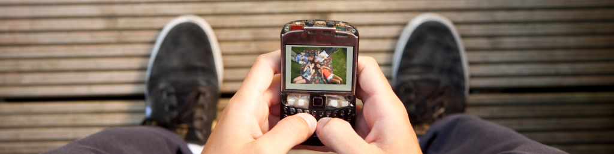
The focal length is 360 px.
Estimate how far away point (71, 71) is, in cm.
52.9
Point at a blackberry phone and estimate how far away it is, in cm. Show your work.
Pixel: (319, 70)
Opposite edges: (318, 20), (321, 145)
Size in the image = √((321 - 318)² + (145 - 20)²) = 125 px
Actual size ≈ 10.1 cm
Distance = focal length · actual size / size in the image = 360 · 10.1 / 125 = 29.1 cm
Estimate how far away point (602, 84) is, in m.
0.54
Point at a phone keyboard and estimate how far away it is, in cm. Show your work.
Pixel: (321, 112)
Opposite edges: (282, 110), (355, 114)
Size in the image = √((355 - 282)² + (114 - 110)²) = 73 px
Actual size ≈ 6.1 cm
Distance = focal length · actual size / size in the image = 360 · 6.1 / 73 = 30.1 cm
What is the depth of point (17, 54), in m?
0.54
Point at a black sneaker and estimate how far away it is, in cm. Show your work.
Pixel: (184, 79)
Opposite edges: (182, 136), (187, 15)
Size in the image = √((187 - 182)² + (136 - 15)²) = 121 px
Actual size ≈ 17.5 cm
Distance = focal length · actual size / size in the image = 360 · 17.5 / 121 = 52.1 cm
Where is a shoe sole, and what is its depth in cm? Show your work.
Pixel: (208, 35)
Opposite edges: (153, 45), (219, 44)
Size in the image = √((219 - 153)² + (45 - 44)²) = 66 px
Actual size ≈ 9.4 cm
Distance = focal length · actual size / size in the image = 360 · 9.4 / 66 = 51.3 cm
